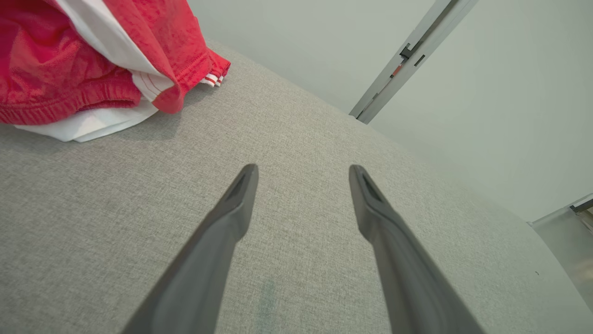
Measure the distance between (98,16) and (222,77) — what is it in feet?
0.55

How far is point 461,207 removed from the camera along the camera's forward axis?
391mm

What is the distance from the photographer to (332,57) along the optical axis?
0.64 metres

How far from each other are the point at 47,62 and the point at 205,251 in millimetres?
160

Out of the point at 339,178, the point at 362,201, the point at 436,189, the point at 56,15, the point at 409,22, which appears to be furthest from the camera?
the point at 409,22

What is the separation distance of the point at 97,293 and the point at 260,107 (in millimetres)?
240

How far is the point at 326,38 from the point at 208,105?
47.7 centimetres

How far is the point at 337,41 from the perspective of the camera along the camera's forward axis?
613 millimetres

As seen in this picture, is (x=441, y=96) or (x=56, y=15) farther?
(x=441, y=96)

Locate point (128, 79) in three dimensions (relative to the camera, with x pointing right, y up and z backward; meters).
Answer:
(-0.132, 0.063, -0.173)

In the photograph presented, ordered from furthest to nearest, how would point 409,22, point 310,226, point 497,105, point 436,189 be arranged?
point 497,105 → point 409,22 → point 436,189 → point 310,226

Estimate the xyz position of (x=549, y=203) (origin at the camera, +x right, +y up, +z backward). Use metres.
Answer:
(1.047, -0.184, -0.881)

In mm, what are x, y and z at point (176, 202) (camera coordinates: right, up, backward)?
(-95, -34, -176)

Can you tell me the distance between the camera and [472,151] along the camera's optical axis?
768 millimetres

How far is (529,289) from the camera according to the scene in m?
0.33

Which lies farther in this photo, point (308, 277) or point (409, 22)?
point (409, 22)

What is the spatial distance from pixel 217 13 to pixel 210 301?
720mm

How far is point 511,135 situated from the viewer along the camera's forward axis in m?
0.71

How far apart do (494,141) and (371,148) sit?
25.36 inches

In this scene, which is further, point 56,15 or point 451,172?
point 451,172

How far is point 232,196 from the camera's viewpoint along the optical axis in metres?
0.09

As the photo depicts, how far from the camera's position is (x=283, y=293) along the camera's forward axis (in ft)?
0.56

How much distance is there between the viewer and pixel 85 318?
11.9cm
